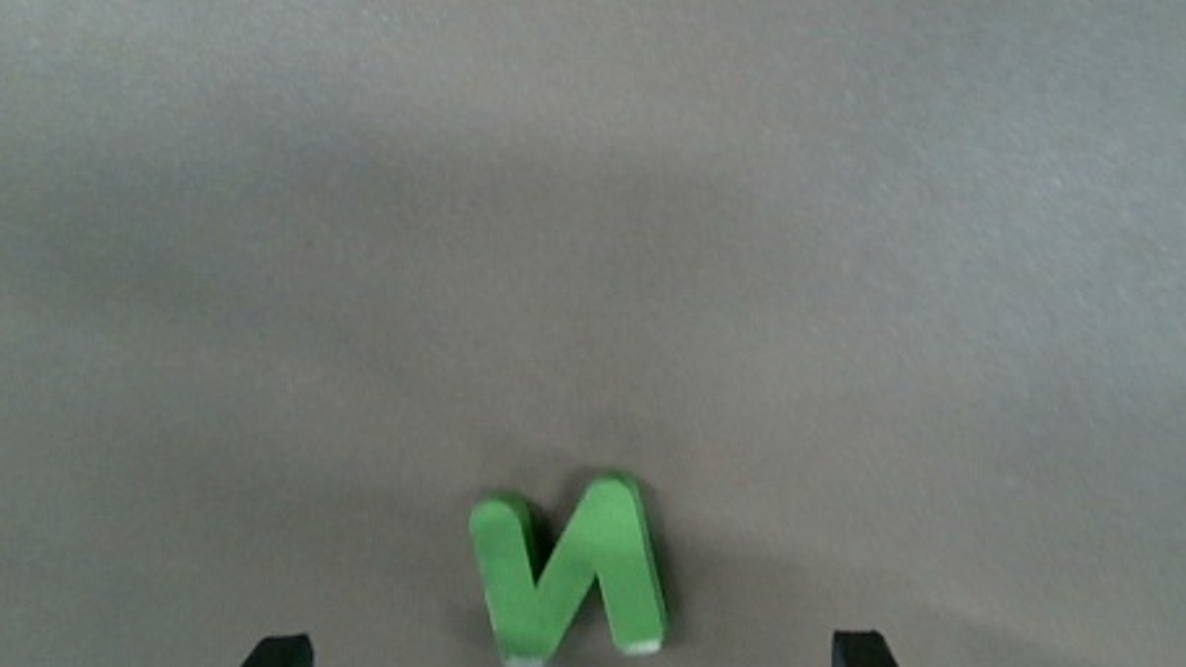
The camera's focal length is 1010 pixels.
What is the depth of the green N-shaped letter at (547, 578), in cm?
17.9
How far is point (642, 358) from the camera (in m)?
0.180
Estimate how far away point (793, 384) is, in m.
0.178
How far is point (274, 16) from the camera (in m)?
0.180
